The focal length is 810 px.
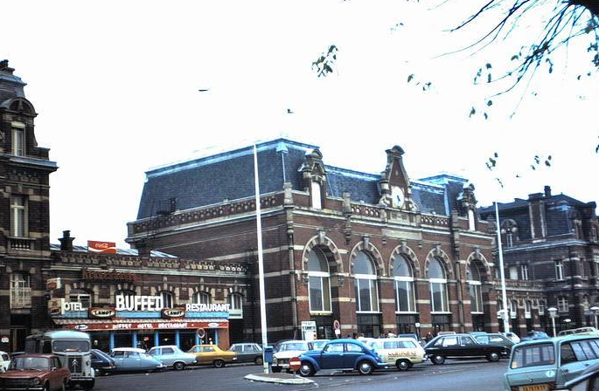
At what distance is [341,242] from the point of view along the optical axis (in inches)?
2344

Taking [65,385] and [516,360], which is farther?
[65,385]

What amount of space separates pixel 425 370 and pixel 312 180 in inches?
979

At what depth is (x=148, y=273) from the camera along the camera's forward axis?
5017 cm

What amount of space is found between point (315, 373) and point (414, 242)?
3220 centimetres

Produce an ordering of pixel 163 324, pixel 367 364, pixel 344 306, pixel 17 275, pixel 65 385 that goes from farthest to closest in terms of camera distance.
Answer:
1. pixel 344 306
2. pixel 163 324
3. pixel 17 275
4. pixel 367 364
5. pixel 65 385

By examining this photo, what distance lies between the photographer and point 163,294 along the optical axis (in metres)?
51.3

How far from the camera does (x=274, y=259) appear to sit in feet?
185

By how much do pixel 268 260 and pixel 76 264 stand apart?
15.3 metres

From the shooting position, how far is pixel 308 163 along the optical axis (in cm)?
5846

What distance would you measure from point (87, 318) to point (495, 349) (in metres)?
22.4

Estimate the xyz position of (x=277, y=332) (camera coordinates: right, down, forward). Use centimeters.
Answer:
(-150, 949, 5550)

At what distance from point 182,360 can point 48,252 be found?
31.1 feet

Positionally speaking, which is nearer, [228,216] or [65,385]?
[65,385]

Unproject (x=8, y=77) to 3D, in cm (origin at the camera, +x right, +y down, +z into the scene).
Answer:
(-1581, -643, 4395)

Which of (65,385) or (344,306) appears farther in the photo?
(344,306)

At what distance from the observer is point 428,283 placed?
66.5 m

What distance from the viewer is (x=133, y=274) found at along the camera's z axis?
48.7 metres

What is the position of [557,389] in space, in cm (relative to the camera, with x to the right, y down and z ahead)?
(516, 389, 1606)

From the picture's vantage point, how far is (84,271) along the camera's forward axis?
45596mm

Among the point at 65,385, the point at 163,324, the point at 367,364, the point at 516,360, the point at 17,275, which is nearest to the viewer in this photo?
the point at 516,360

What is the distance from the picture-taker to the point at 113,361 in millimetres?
41603

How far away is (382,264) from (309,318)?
29.4ft
